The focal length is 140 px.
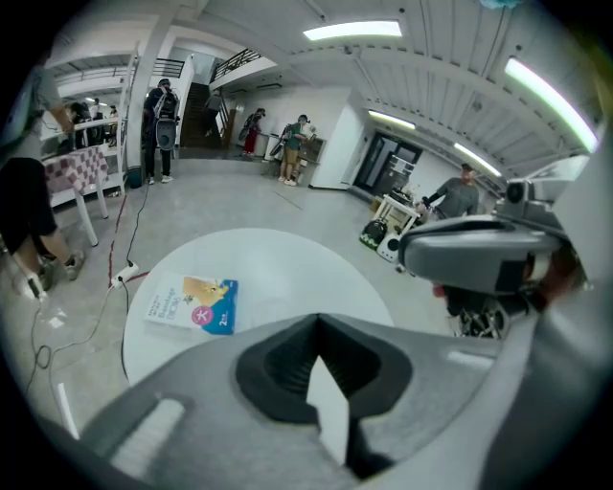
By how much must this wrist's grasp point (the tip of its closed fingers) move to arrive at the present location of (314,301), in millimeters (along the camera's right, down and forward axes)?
(0, 71, 184)

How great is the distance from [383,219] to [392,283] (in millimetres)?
1024

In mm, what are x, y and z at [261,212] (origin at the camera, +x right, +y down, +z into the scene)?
(-667, -417, 1890)

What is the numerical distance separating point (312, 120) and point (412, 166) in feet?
12.63

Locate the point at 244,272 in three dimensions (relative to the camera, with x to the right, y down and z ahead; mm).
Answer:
(-138, 60, 284)

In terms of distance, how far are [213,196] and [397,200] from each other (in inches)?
107.97

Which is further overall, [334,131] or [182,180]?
[334,131]

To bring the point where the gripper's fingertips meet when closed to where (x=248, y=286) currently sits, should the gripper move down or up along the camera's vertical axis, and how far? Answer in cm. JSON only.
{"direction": "down", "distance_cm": 3.1}

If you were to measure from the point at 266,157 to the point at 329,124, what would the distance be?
193.2 cm

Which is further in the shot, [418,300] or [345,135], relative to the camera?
[345,135]

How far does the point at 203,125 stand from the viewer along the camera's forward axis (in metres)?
3.19

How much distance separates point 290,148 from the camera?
2.94 m

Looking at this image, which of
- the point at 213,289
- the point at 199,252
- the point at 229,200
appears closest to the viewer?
the point at 213,289

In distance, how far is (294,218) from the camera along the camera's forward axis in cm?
207.1

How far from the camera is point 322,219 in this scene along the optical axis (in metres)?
2.40

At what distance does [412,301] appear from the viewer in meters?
1.44

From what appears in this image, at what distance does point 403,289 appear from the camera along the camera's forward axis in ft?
5.20

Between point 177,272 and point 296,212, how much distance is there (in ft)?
6.93

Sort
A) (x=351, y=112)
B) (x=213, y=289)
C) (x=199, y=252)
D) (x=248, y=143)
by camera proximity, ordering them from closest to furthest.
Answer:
(x=213, y=289) → (x=199, y=252) → (x=351, y=112) → (x=248, y=143)

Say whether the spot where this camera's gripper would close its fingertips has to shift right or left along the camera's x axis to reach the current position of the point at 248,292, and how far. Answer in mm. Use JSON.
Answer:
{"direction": "left", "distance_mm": 126}

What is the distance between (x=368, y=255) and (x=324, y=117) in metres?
3.60

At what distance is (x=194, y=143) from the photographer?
10.480 feet

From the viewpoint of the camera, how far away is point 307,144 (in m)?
3.38

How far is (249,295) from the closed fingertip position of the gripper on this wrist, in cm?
19.1

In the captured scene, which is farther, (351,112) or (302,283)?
(351,112)

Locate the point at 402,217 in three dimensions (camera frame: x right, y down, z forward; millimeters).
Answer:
(2710, -765, 3843)

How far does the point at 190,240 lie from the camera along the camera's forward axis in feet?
3.49
